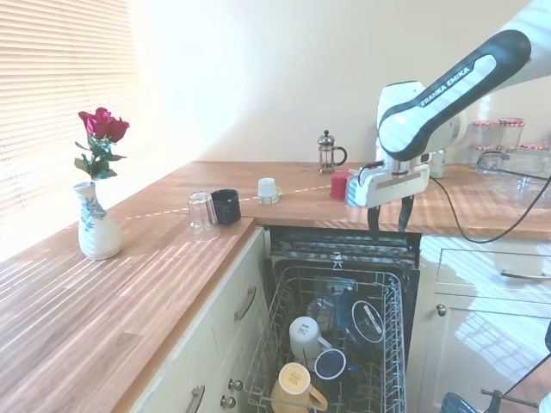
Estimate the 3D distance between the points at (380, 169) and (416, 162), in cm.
7.6
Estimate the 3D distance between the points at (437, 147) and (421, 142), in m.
0.07
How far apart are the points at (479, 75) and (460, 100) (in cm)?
3.9
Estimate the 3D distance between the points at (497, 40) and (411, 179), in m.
0.36
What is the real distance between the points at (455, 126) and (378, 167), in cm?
17.1
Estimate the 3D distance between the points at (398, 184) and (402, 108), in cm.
22.9
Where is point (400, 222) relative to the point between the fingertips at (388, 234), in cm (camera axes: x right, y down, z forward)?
3.3, -2.9, 1.0
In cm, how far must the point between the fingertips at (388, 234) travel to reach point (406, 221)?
5.4
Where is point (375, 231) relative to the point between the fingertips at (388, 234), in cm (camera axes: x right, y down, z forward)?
-4.3, -0.9, -3.8
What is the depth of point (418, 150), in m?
0.58
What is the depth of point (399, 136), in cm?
58.4
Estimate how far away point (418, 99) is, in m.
0.56
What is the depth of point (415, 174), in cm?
78.7
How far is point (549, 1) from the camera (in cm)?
43.3
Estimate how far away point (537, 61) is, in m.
0.45
